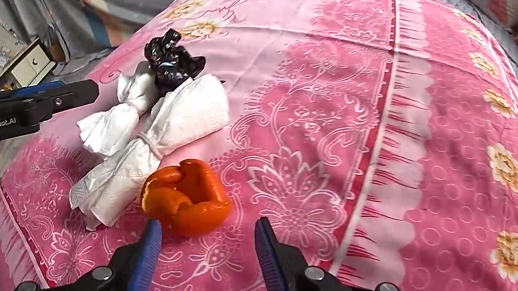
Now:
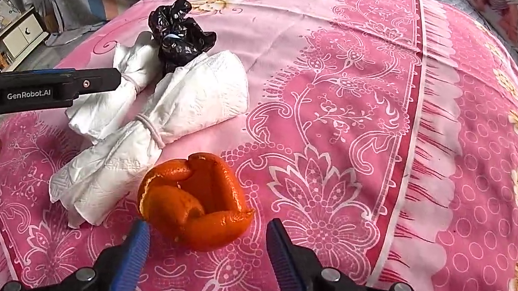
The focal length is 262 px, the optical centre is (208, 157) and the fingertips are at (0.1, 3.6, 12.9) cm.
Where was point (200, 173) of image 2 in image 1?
[189, 176]
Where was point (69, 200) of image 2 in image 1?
[86, 206]
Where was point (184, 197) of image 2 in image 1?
[176, 194]
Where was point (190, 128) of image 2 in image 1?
[182, 141]
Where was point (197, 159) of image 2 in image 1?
[185, 164]
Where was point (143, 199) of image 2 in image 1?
[144, 199]
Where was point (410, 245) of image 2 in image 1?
[377, 224]
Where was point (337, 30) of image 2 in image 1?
[313, 41]
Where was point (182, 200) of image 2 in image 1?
[174, 197]
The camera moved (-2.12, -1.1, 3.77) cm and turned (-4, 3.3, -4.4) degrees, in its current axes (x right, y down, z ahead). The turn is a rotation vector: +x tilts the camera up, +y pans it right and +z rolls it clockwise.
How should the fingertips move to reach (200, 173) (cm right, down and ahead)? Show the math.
Match in image 1: (189, 176)
Lens distortion: small
Without the rotation = (189, 176) rotated by (4, -3.3, 4.4) degrees = (173, 156)
Parallax in x = 173 − 200 = -27 px
Pixels from centre = 173 − 208 = -35 px
Depth = (focal length × move right − pixels from centre × move ahead) / parallax = (262 × (-2.12) − (-35) × 3.77) / (-27) = (-555.44 − (-131.95)) / (-27) = -423.49 / (-27) = 15.7 cm
Right of the camera = (x − centre x) × depth / focal length = (200 − 208) × 15.7 / 262 = -0.5 cm
Down from the camera = (y − centre y) × depth / focal length = (173 − 157) × 15.7 / 262 = 1.0 cm
From the fingertips = (right, down, depth) − fingertips = (-0.5, 1.0, 15.7) − (0.1, 3.6, 12.9) = (-0.6, -2.6, 2.8) cm
If I closed now, would that point be between the fingertips? no
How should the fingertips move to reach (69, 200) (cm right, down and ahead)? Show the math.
Match in image 1: (86, 206)
Lens distortion: large, but it mostly cancels out here
Without the rotation = (86, 206) rotated by (4, -3.3, 4.4) degrees = (66, 178)
Parallax in y = 178 − 200 = -22 px
Pixels from centre = 178 − 157 = 21 px
Depth = (focal length × move down − pixels from centre × move ahead) / parallax = (262 × (-1.1) − 21 × 3.77) / (-22) = (-288.2 − 79.17) / (-22) = -367.37 / (-22) = 16.7 cm
Right of the camera ≈ -10.0 cm
Down from the camera ≈ 3.1 cm
From the fingertips = (right, down, depth) − fingertips = (-10.0, 3.1, 16.7) − (0.1, 3.6, 12.9) = (-10.1, -0.5, 3.8) cm
If I closed now, would that point be between the fingertips? no
